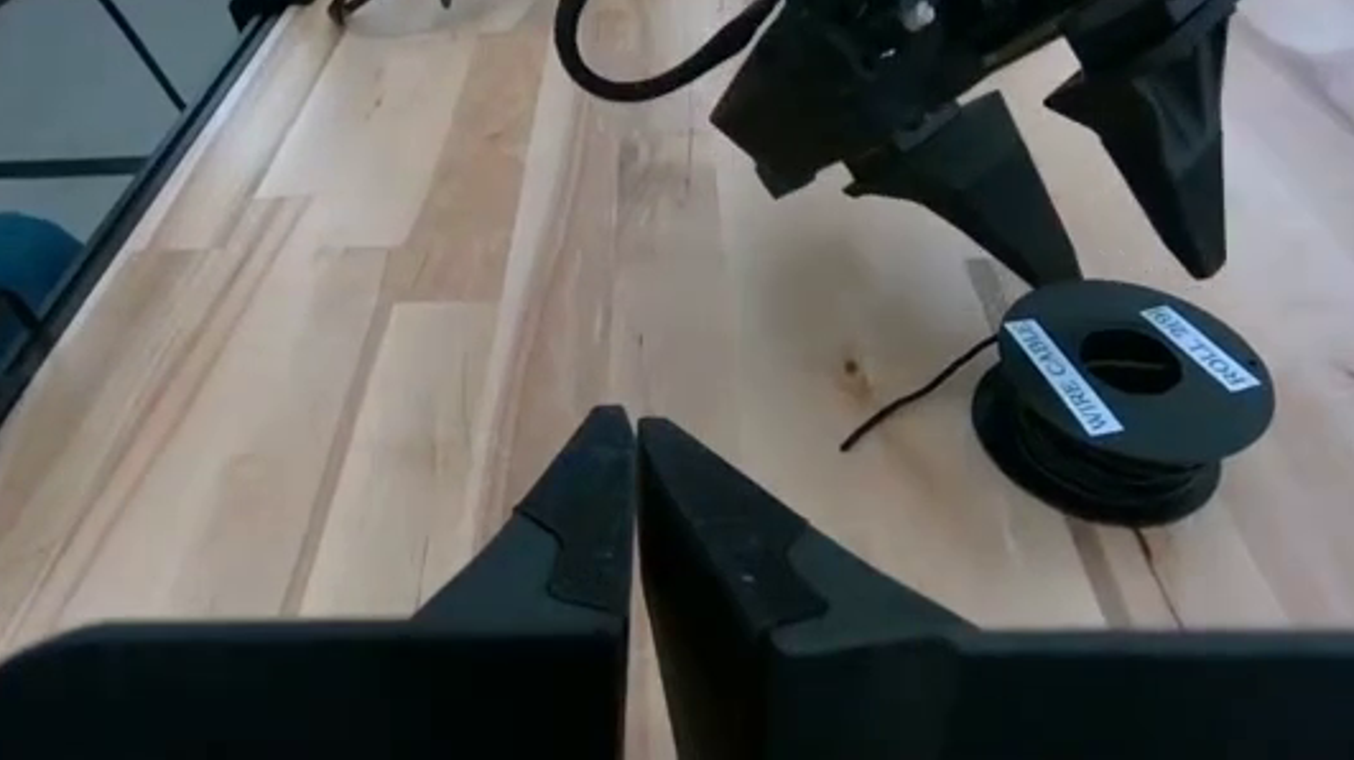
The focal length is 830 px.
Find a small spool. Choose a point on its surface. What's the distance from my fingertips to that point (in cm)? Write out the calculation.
Where the fingertips would meet: at (637, 446), depth ≈ 10.9 cm
Small spool: at (1123, 401), depth ≈ 22.6 cm
Ahead = object depth - fingertip depth = 22.6 - 10.9 = 11.7 cm
Right of the fingertips ≈ 14.5 cm
Down from the fingertips ≈ 0.8 cm
Distance = √(ahead² + right² + down²) = √(11.7² + 14.5² + 0.8²) = 18.6 cm
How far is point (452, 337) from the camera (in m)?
0.316
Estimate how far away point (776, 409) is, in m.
0.276
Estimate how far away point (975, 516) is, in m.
0.241
